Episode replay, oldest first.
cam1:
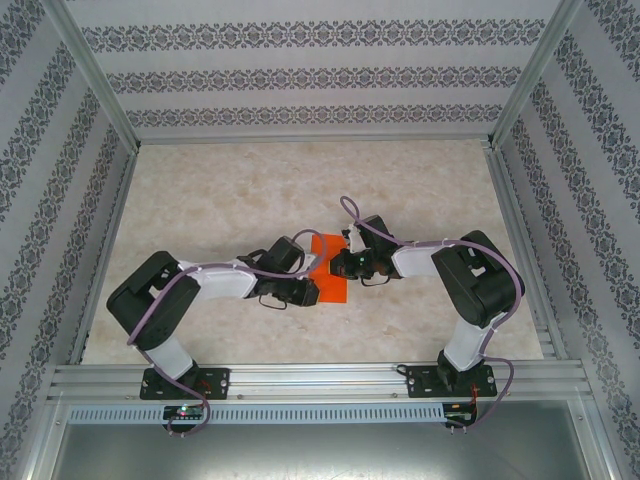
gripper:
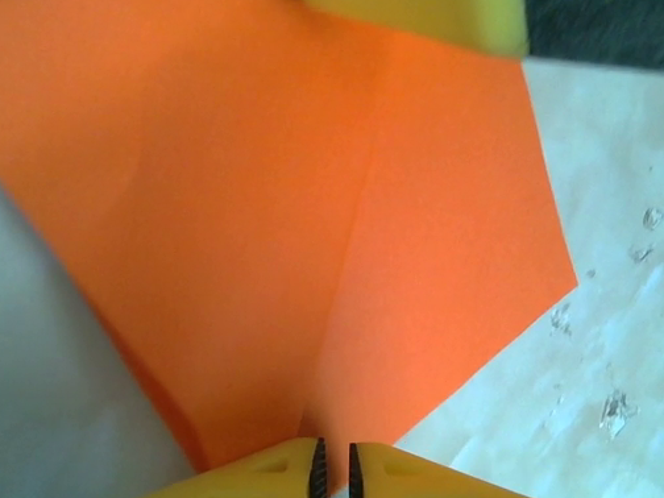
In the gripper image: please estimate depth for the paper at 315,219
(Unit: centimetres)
9.0
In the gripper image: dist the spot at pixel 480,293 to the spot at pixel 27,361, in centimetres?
8.6
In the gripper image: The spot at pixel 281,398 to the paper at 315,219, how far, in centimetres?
3.2
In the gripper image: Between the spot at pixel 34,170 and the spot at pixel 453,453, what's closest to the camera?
spot at pixel 34,170
